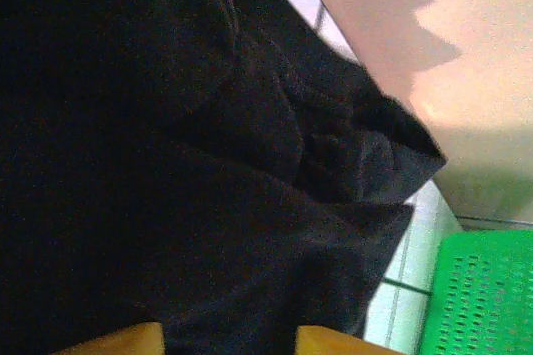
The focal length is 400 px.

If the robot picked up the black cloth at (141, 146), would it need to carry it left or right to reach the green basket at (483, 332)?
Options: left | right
right

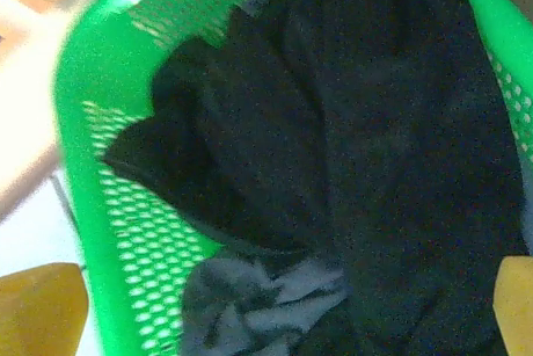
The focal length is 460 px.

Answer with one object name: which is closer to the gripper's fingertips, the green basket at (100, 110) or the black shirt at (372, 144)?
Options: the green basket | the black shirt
the black shirt

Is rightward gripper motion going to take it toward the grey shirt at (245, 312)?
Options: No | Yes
No

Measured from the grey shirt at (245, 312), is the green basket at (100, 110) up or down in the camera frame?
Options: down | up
up

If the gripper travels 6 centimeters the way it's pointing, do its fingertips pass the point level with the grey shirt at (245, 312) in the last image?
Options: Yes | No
No

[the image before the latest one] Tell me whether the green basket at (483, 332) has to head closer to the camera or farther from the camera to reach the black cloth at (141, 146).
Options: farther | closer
closer

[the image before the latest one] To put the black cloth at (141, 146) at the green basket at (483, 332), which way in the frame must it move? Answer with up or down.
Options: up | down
down

